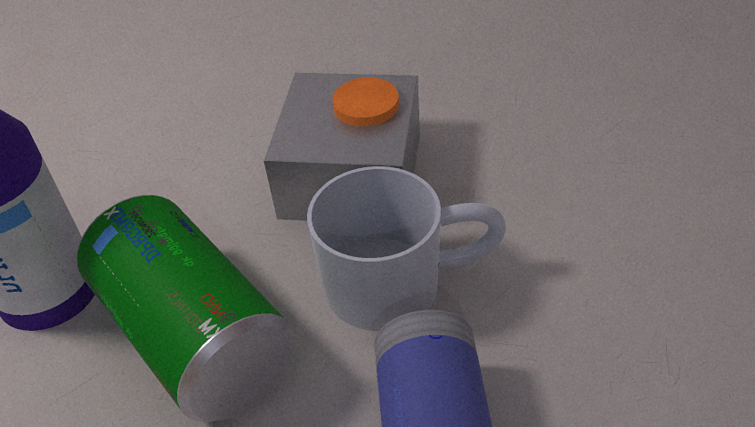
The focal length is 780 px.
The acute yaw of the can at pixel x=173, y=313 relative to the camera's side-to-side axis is 50 degrees.
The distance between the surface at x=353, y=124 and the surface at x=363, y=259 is 4.8 inches.
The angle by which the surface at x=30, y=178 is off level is 89 degrees.
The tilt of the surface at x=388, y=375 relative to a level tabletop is 52 degrees.
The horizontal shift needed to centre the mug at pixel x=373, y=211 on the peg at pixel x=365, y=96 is 4.2 inches.
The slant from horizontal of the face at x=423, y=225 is 88 degrees.
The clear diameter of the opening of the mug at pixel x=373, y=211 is 2.6 inches.
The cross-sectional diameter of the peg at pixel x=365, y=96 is 1.6 inches.
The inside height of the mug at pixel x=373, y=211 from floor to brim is 2.2 inches.
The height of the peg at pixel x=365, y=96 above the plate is 0.3 inches.
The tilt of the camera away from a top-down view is 45 degrees.
